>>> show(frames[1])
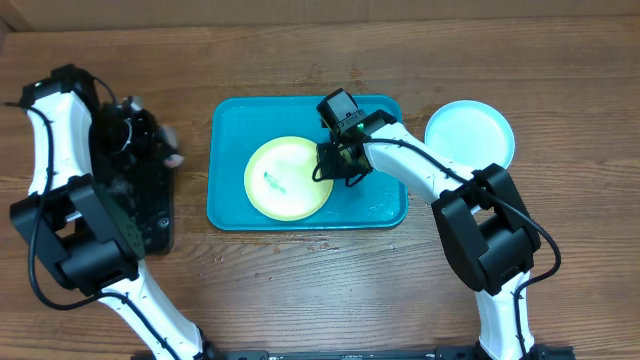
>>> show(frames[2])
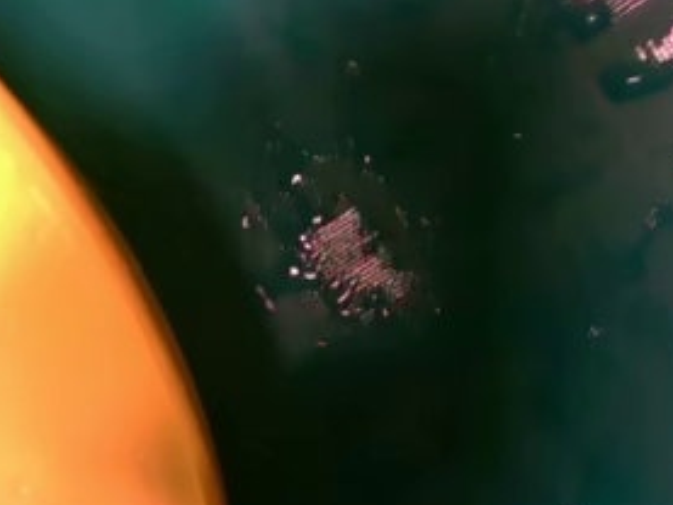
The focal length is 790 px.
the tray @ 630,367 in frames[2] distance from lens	92 mm
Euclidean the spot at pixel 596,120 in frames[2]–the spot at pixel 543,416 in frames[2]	34 mm
